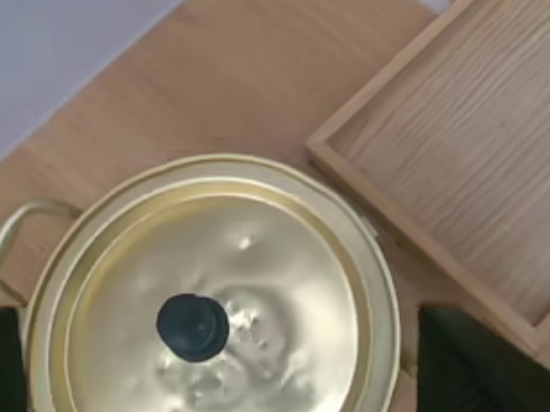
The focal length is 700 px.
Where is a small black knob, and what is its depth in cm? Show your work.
Pixel: (192, 321)
Edge pixels: (156, 327), (228, 327)
Span in pixels = 228 - 156 = 72 px
Real span ≈ 3.1 cm
Depth = focal length · real span / span in pixels = 700 · 3.1 / 72 = 30.1 cm
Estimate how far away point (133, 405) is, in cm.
29.8
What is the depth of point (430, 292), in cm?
36.7
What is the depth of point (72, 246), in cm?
33.3
